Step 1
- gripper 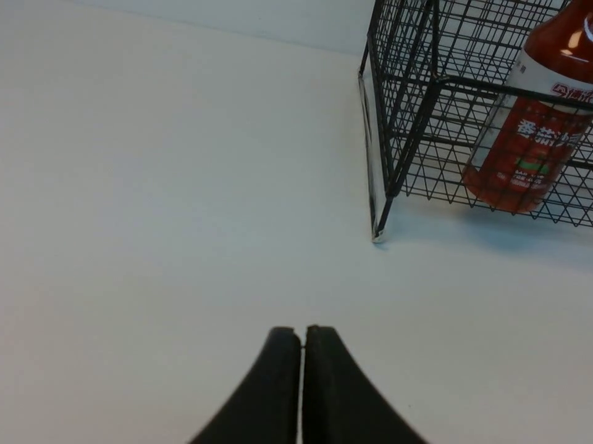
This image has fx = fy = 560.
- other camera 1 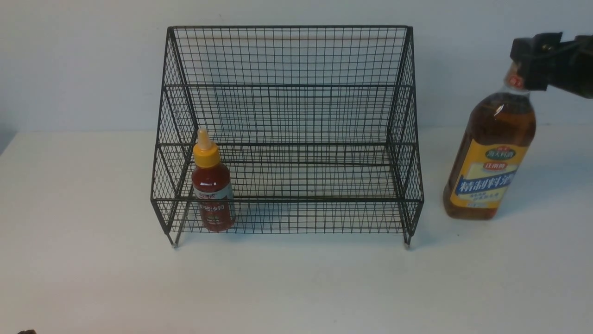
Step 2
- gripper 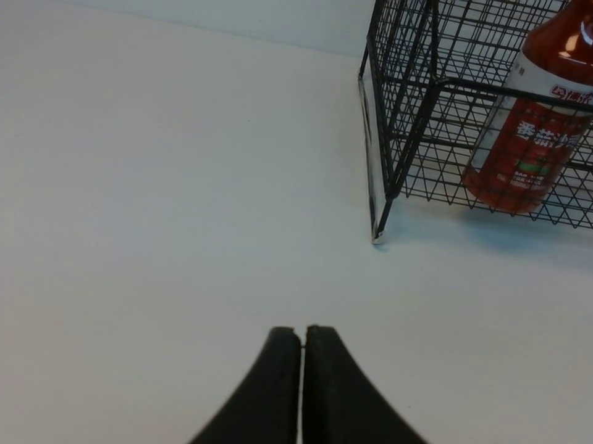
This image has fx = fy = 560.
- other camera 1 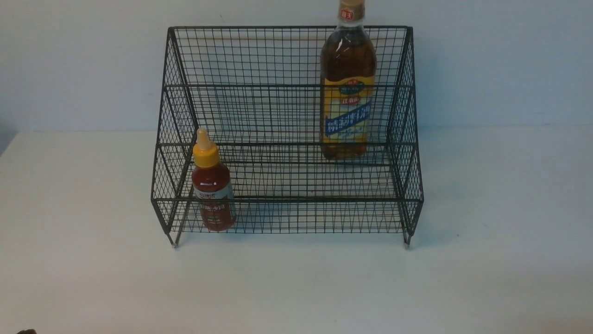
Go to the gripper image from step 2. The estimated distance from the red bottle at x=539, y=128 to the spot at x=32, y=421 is 28.0 centimeters.
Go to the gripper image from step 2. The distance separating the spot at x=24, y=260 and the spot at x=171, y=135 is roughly 15.0 centimeters.
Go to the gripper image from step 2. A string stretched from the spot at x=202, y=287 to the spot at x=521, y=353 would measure 18.0 centimeters.
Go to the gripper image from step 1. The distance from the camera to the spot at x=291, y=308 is 30.1 centimeters.
